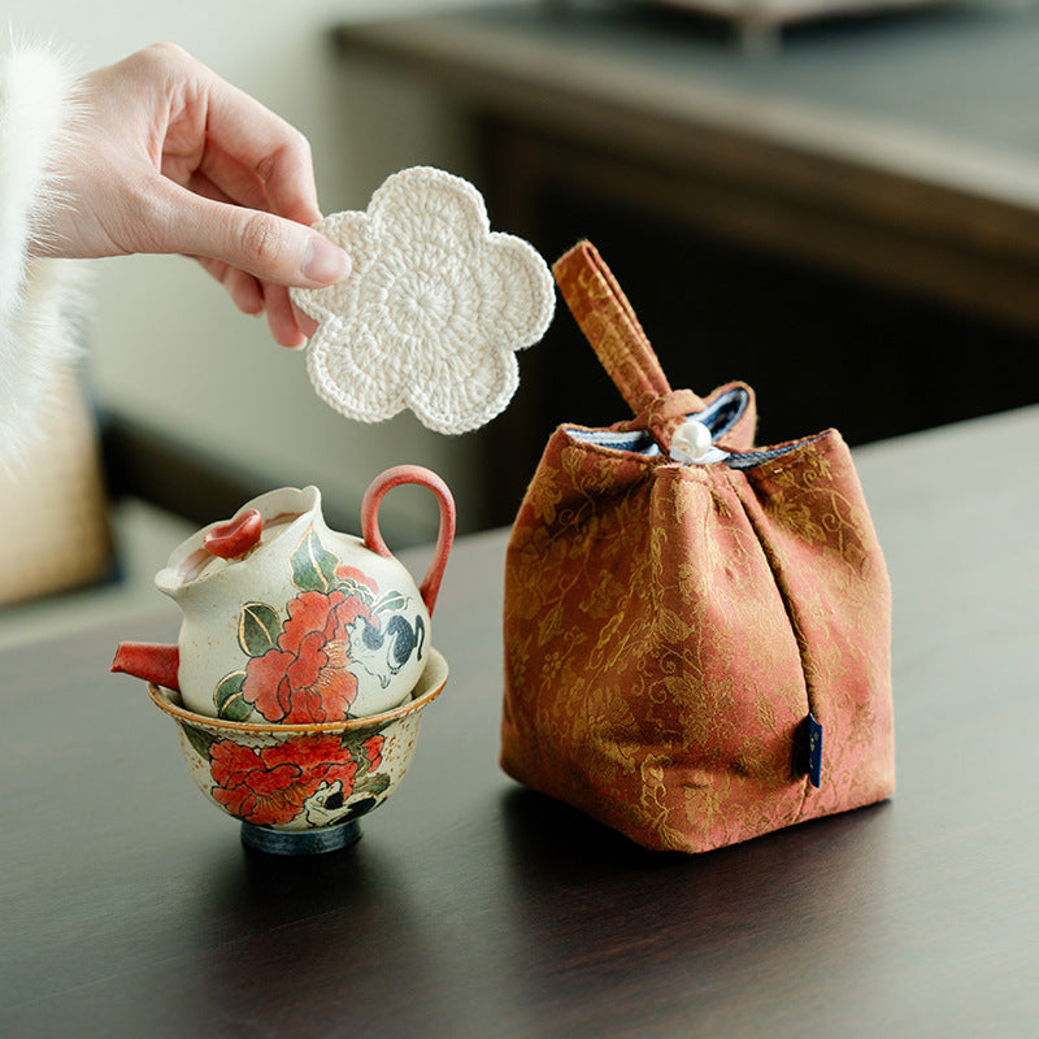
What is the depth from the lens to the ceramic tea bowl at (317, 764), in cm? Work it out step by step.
Opposite edges: (153, 703), (447, 663)
Physical span across the view ~ 9.8 cm
Apparent span = sqrt((447 - 153)**2 + (703 - 663)**2) = 297 px
Focal length ~ 2750 px
Distance from the camera = focal length * physical span / apparent span = 2750 * 9.8 / 297 = 90.7 cm
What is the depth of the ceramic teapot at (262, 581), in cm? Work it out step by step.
Opposite edges: (119, 645), (441, 585)
Physical span across the view ~ 10.7 cm
Apparent span = sqrt((441 - 119)**2 + (645 - 585)**2) = 328 px
Distance from the camera = focal length * physical span / apparent span = 2750 * 10.7 / 328 = 89.7 cm
